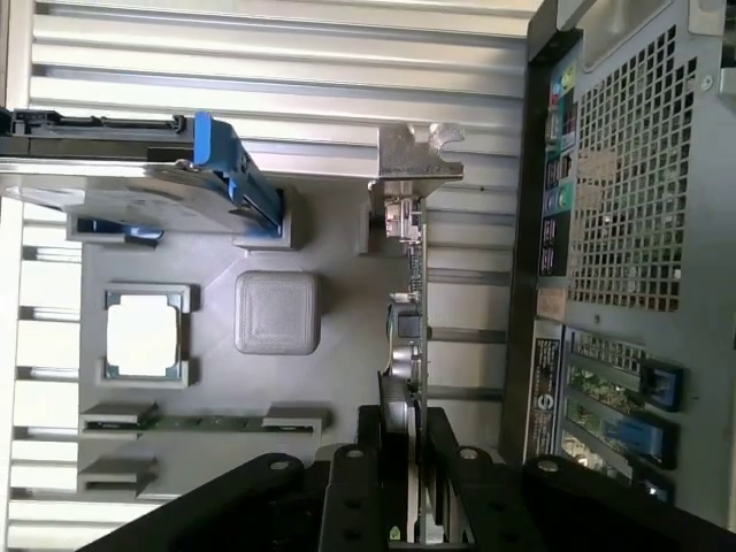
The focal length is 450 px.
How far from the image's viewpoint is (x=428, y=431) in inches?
4.97

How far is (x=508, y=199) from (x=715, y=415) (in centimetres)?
18.9

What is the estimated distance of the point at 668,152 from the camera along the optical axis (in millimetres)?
169

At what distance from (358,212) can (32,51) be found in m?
0.241

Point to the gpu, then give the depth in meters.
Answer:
[412, 316], 0.148 meters

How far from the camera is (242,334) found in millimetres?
155

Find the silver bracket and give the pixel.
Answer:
(416, 168)

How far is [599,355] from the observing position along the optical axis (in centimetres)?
21.5

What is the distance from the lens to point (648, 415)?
16.8cm

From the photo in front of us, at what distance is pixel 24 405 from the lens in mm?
295

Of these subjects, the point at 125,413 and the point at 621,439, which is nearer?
the point at 621,439

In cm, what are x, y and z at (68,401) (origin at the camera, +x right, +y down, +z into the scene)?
(-19.6, 7.9, 29.5)

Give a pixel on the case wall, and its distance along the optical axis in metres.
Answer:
(644, 196), 0.183 metres

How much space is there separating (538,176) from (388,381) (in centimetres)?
19.4

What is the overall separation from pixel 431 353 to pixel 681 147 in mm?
184

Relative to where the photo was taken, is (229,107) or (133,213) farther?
(229,107)

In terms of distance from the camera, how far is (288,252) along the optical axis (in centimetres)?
29.2

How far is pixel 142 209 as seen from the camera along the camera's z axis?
0.695 feet

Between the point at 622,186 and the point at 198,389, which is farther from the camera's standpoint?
the point at 198,389

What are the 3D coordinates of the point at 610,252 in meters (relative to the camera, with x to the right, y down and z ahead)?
(0.111, -0.013, 0.206)
